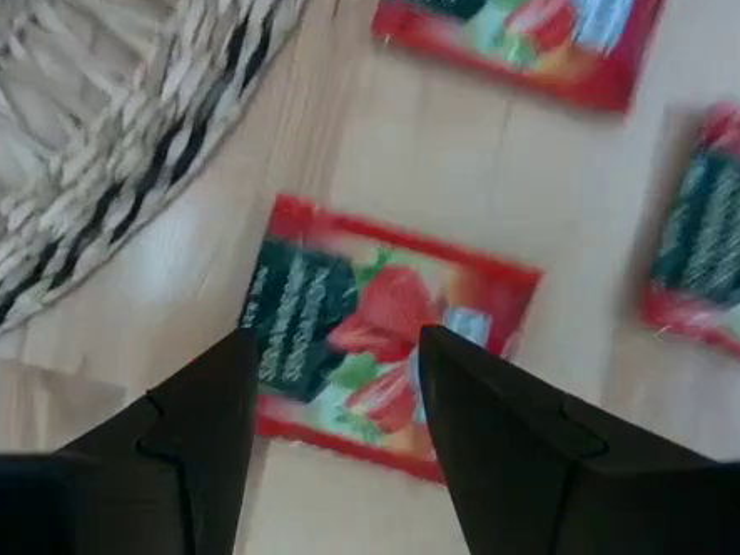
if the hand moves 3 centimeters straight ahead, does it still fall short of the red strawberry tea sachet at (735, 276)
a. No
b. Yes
b.
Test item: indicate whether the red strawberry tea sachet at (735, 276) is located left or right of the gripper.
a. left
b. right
b.
